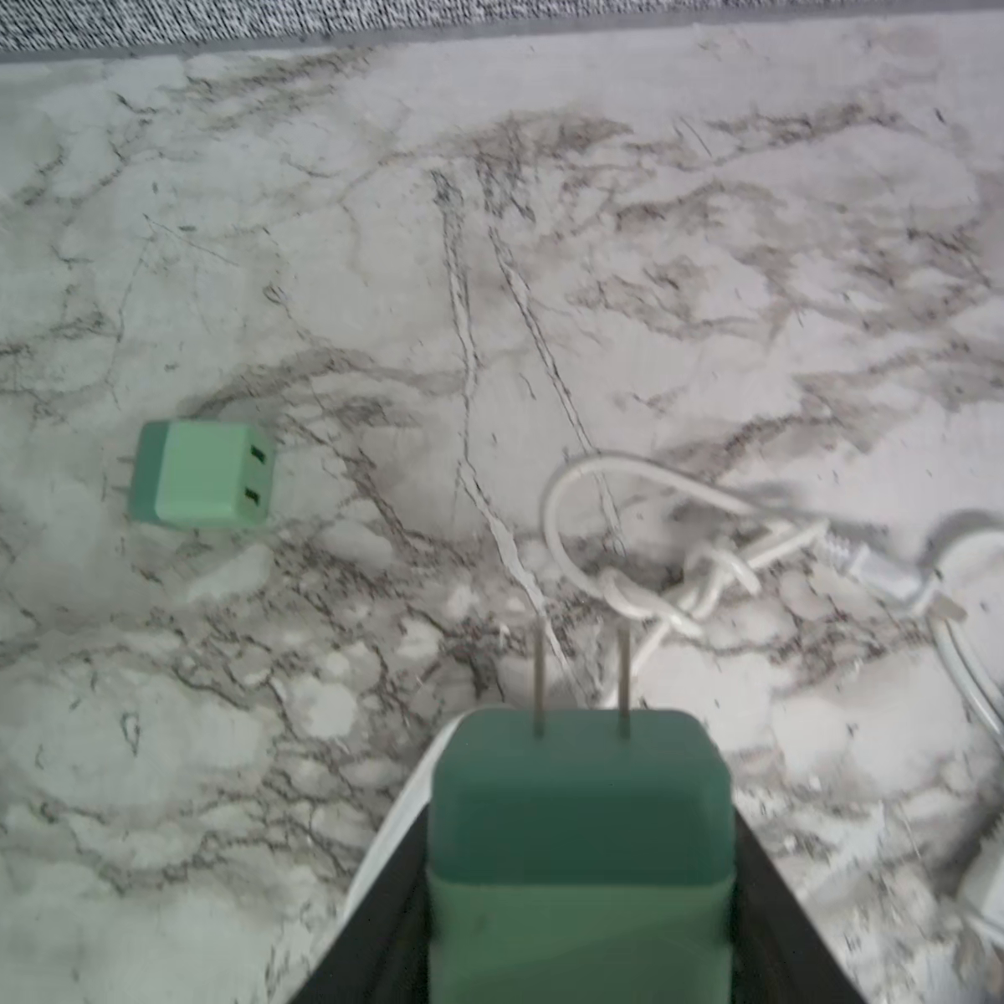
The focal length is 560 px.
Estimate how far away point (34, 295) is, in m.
0.271
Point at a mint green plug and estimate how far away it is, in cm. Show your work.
Position in the image: (202, 468)
Endpoints: (197, 528), (205, 421)
Size in the image = √((205 − 197)² + (528 − 421)²) = 107 px
True size ≈ 4.1 cm
Depth = focal length × true size / size in the image = 560 × 4.1 / 107 = 21.5 cm
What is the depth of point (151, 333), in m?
0.265
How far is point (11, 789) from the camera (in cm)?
22.1
